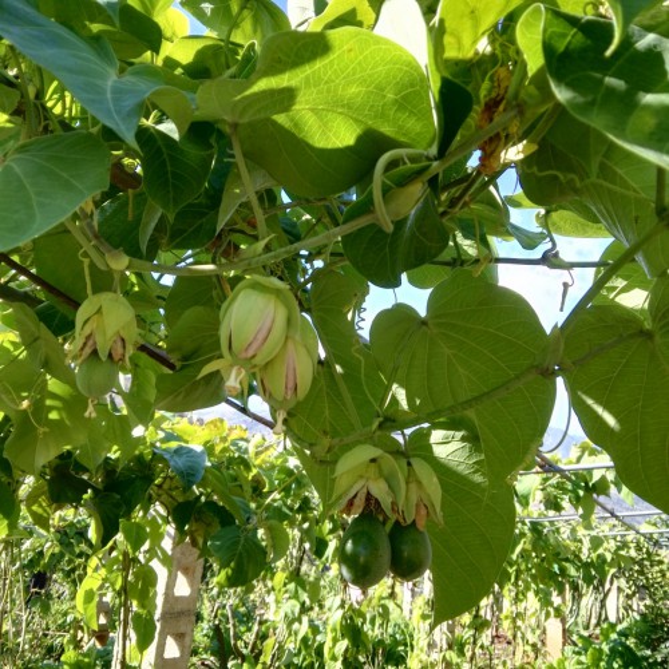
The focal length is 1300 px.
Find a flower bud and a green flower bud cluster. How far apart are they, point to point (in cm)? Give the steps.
Flower bud: at (291, 371), depth ≈ 81.1 cm
Green flower bud cluster: at (268, 344), depth ≈ 79.0 cm
Offset in the image plane ≈ 2.1 cm
Depth offset = 81.1 - 79.0 = 2.1 cm
Straight-line distance = √(offset in the image plane² + depth offset²) = √(2.1² + 2.1²) = 3.0 cm
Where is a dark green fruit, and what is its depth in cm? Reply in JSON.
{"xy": [364, 551], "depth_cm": 89.2}
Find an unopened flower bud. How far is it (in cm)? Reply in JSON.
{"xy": [256, 321], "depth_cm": 78.4}
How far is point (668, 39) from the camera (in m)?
0.687
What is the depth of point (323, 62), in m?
0.783
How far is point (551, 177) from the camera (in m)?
0.926
